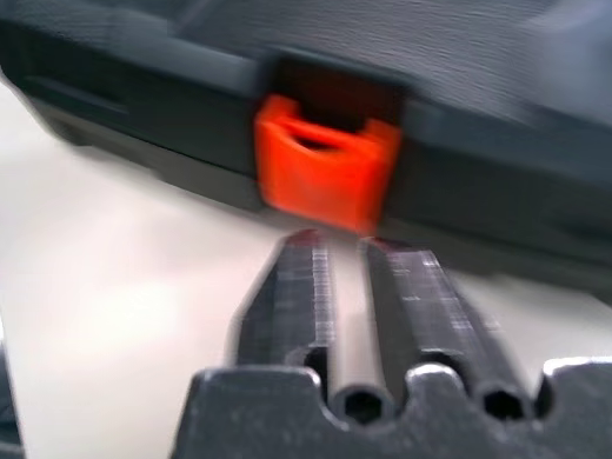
Q: How far is the surface at (376, 50) to the surface at (293, 55)?
A: I get 1.8 centimetres.
Q: What's the spatial distance between the latch at (325, 172) and the surface at (501, 25)?
A: Looks like 5.4 centimetres.
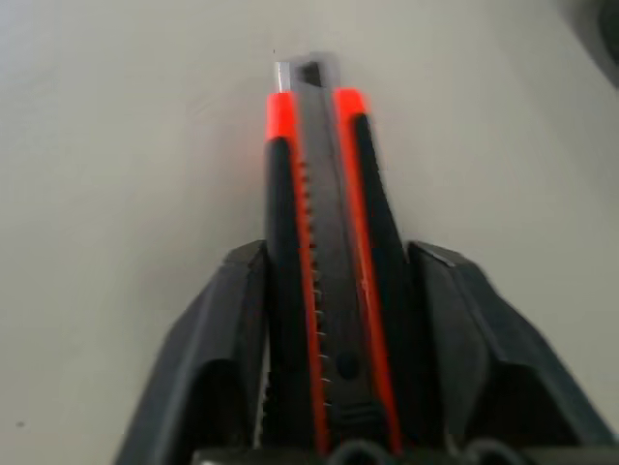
Q: How far is the orange-black utility knife at (329, 263) to the surface at (481, 315)?
A: I get 3.4 centimetres.
Q: What's the spatial distance between the surface at (239, 318) and the surface at (141, 193)?
A: Looks like 6.1 centimetres.
